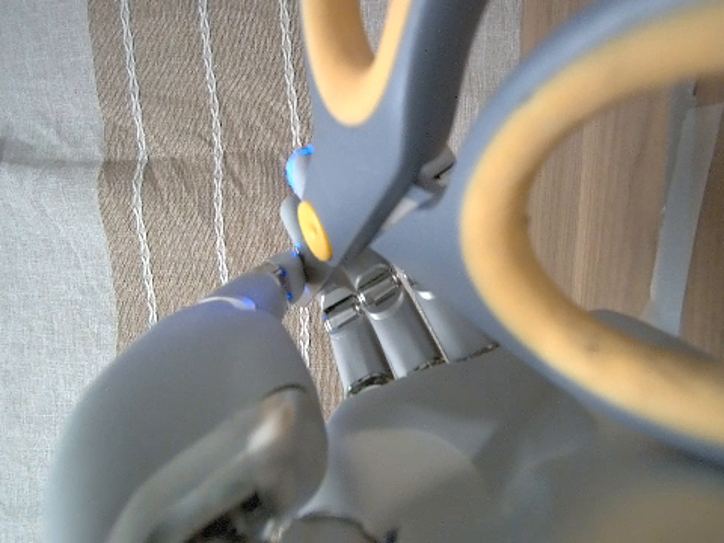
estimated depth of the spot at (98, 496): 4 cm
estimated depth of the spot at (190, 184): 47 cm
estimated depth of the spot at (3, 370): 51 cm
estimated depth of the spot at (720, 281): 14 cm
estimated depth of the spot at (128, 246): 48 cm
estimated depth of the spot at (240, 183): 46 cm
